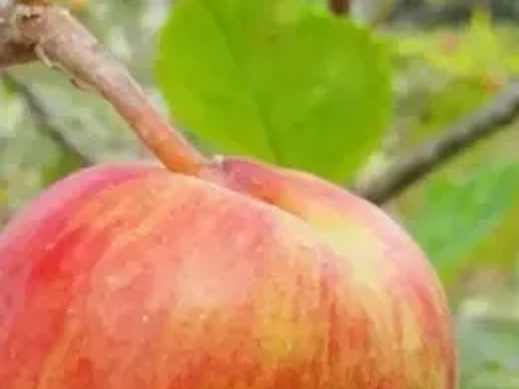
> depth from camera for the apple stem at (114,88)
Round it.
roughly 26 cm
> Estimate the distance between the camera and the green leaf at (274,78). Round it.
roughly 33 cm
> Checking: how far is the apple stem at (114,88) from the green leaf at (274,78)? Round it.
roughly 7 cm
